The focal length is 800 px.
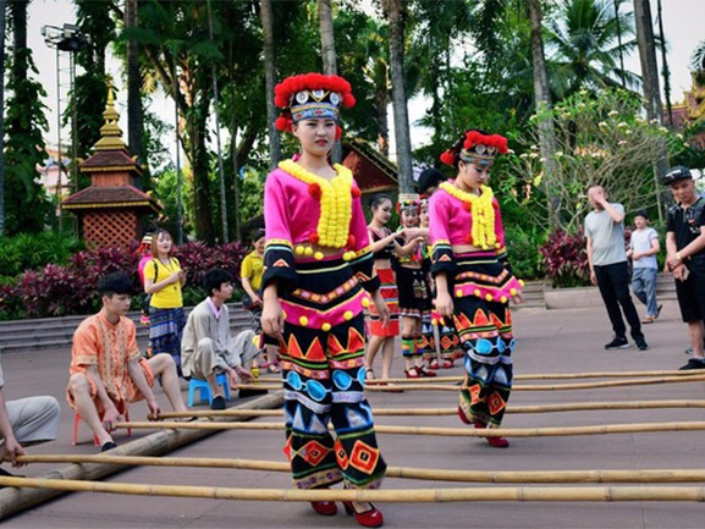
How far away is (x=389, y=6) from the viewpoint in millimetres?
20299

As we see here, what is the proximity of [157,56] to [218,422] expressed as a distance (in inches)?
1127

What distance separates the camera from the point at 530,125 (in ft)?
73.3

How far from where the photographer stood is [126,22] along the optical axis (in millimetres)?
23653

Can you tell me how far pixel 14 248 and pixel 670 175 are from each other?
15.6 metres

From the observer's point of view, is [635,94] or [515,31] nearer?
[635,94]

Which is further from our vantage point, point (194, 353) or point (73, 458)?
point (194, 353)

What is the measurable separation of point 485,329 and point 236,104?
27.7 metres

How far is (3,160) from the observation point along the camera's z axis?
68.5 ft

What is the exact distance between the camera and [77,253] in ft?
59.0

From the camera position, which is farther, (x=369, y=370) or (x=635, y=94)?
(x=635, y=94)

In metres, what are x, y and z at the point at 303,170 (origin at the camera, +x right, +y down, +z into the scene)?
(-0.25, -0.48, 4.08)

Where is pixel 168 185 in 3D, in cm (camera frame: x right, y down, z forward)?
(-1053, -453, 4576)

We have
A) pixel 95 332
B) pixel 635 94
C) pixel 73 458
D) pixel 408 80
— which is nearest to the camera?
pixel 73 458

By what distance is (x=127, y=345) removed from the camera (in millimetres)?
5917

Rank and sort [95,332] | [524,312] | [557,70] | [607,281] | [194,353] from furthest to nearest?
[557,70]
[524,312]
[607,281]
[194,353]
[95,332]

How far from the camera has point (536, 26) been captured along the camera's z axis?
841 inches

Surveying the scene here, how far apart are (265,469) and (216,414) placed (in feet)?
5.55

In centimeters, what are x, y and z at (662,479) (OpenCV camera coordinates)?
(137, 95, 351)

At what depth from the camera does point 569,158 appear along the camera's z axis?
771 inches

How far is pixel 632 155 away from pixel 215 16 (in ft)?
45.8

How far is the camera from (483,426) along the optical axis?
5.22 meters

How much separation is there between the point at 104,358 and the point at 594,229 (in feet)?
19.5
